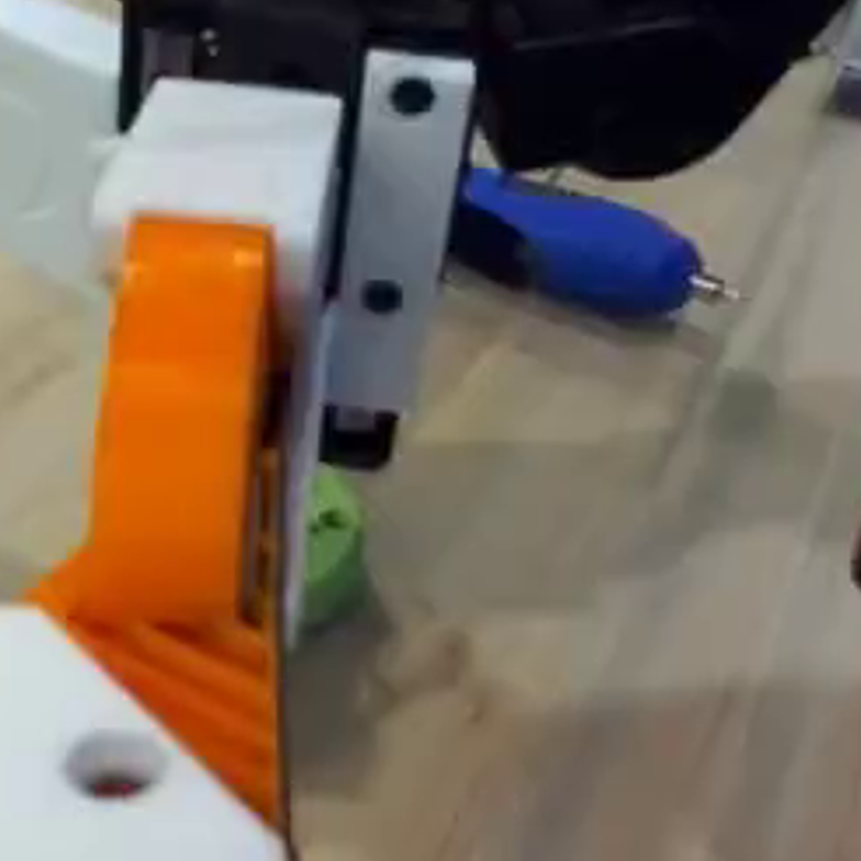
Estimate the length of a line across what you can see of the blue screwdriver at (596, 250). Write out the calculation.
Actual size ~ 4.7 cm
Opposite edges: (578, 307), (611, 204)
Size in the image = sqrt((611 - 578)**2 + (307 - 204)**2) = 108 px
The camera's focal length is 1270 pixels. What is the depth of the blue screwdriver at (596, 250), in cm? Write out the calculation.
Depth = focal length * actual size / size in the image = 1270 * 4.7 / 108 = 55.3 cm
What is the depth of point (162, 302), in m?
0.16
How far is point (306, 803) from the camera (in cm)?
34.9
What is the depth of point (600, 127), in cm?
31.9
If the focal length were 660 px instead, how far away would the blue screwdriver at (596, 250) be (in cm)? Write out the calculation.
Depth = focal length * actual size / size in the image = 660 * 4.7 / 108 = 28.7 cm
